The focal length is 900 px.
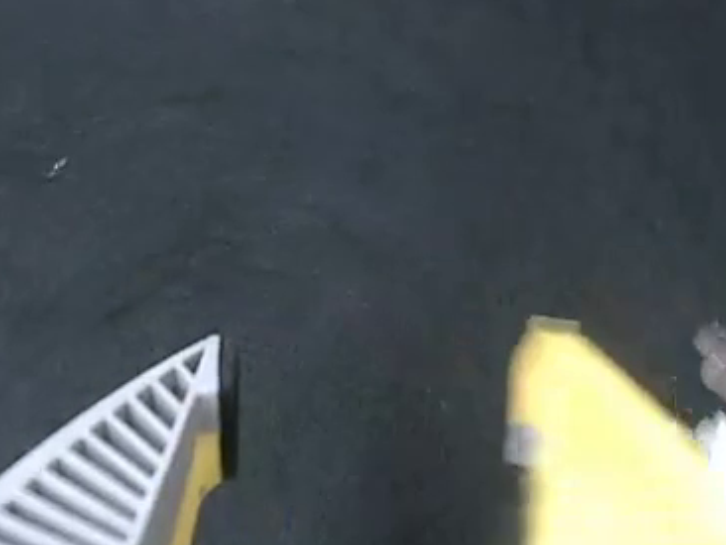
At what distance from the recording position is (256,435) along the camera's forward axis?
174 mm

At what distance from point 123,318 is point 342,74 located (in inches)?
2.79

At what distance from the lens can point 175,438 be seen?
0.340 feet

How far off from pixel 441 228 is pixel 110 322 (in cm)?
7.0

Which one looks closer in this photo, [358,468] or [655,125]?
[358,468]

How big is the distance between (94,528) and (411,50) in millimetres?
137

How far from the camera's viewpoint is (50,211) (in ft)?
0.602

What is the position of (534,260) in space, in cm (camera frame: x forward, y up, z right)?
(18.7, 0.3, 3.5)

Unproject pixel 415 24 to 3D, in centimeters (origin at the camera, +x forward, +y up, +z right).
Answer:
(20.1, 5.6, 1.2)

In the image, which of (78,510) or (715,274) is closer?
(78,510)

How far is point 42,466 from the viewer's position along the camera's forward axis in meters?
0.098

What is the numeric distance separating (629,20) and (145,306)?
0.404ft

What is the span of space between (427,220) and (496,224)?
0.014 m

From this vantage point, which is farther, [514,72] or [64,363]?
[514,72]

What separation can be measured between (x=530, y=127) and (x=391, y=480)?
0.079 meters

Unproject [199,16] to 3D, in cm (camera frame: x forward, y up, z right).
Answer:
(19.9, 5.8, -3.7)

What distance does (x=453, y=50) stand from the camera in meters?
0.200

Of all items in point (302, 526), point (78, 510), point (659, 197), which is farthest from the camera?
point (659, 197)

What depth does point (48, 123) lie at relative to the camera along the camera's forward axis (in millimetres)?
189

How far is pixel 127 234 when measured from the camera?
0.601 feet

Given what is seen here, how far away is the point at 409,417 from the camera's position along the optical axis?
0.177 m

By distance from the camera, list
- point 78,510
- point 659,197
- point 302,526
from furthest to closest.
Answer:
point 659,197, point 302,526, point 78,510

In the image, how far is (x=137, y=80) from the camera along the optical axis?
0.193 m
